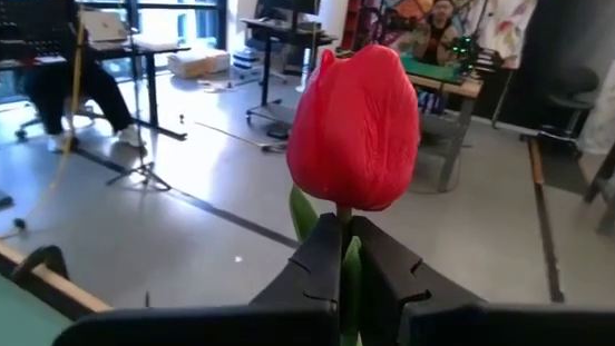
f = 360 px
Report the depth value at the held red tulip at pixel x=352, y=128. approximately 0.10 m
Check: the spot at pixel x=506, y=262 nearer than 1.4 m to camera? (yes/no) no
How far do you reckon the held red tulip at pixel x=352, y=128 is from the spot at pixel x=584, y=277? approximately 2.83 m
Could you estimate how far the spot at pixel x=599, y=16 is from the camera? approximately 3.82 m
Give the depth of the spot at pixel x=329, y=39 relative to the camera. approximately 3.54 m
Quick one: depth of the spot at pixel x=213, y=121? approximately 3.74 m
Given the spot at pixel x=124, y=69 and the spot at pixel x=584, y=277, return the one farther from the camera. the spot at pixel x=124, y=69
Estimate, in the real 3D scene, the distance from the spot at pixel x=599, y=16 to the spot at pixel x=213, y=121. approximately 4.34 m
